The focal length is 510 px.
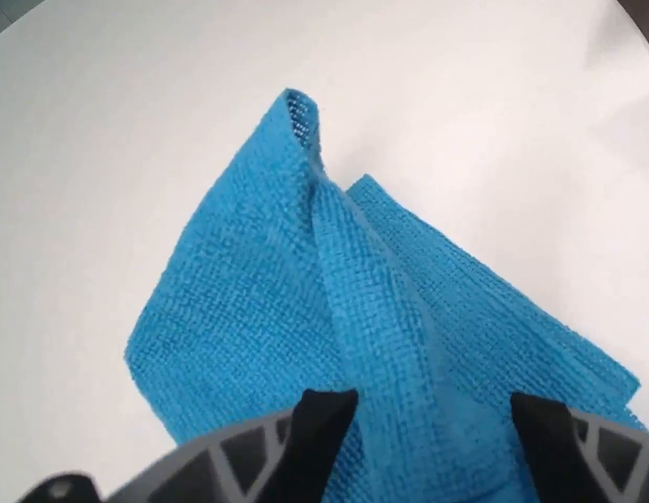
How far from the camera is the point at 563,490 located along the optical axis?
0.08m

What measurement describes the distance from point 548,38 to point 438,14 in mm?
70

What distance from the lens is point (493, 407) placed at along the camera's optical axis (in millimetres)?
137

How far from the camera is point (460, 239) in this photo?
18.3 cm

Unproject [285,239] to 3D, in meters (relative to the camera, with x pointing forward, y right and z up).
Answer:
(0.146, -0.011, 0.004)

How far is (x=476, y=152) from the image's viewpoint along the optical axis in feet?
0.67

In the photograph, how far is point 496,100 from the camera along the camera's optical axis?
0.711 ft

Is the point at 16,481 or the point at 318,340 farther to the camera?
the point at 16,481

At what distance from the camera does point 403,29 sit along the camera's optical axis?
27.7 centimetres

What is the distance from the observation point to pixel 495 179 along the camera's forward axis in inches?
7.53

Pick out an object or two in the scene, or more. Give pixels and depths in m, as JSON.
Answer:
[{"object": "bright blue napkin", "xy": [265, 280], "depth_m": 0.151}]

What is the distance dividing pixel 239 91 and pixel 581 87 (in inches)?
7.52

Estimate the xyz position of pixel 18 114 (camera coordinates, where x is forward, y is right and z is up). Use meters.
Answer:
(0.441, -0.261, 0.114)

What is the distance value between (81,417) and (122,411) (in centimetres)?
2.3

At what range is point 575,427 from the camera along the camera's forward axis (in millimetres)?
94

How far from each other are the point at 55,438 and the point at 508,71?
0.25 metres

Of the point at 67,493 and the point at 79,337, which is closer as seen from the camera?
the point at 67,493

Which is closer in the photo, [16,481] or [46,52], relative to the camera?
[16,481]
